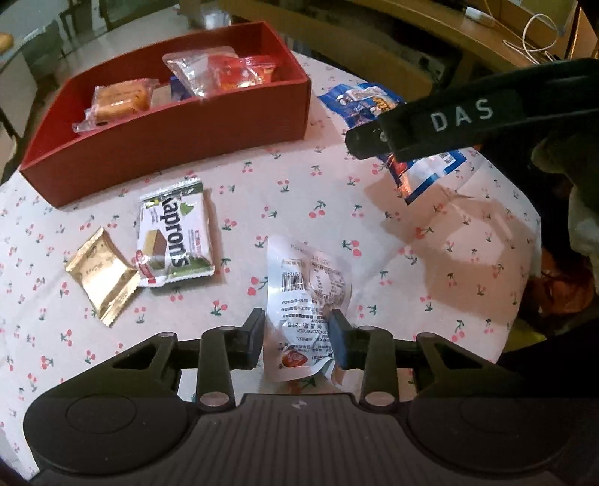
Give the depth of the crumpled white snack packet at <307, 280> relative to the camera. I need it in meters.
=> 0.164
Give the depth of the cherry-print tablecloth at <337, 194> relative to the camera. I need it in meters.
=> 0.236
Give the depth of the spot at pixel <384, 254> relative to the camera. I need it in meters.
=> 0.214
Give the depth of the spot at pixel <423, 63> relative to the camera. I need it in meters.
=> 0.294
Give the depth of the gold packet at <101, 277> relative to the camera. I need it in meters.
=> 0.180
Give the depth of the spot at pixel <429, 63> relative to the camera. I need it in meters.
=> 0.289
